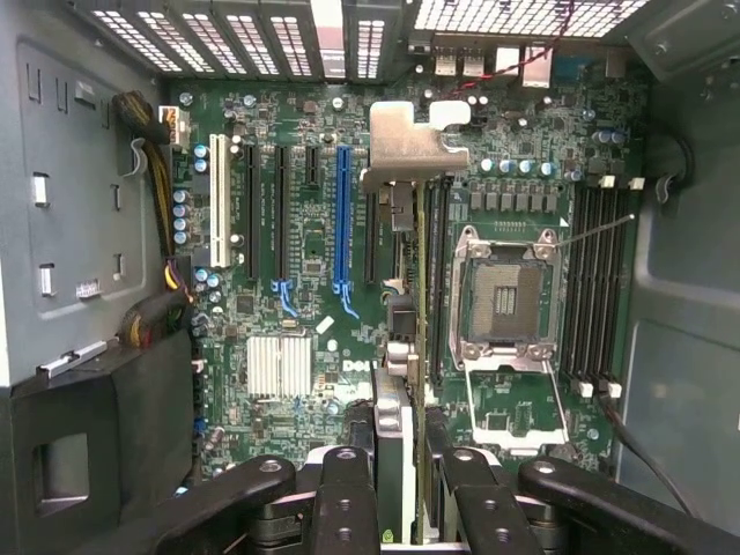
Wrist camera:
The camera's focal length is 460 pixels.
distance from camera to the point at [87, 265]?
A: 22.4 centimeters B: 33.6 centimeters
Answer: A
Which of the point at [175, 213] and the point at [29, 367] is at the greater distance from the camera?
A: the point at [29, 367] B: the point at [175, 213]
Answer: B
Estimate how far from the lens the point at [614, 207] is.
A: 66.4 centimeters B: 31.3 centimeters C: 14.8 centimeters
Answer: B
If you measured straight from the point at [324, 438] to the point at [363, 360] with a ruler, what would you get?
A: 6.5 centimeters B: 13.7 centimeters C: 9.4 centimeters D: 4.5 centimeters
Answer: A
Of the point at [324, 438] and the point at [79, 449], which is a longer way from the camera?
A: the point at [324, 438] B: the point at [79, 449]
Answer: A
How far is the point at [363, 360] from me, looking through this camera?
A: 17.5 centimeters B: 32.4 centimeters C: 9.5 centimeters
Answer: B
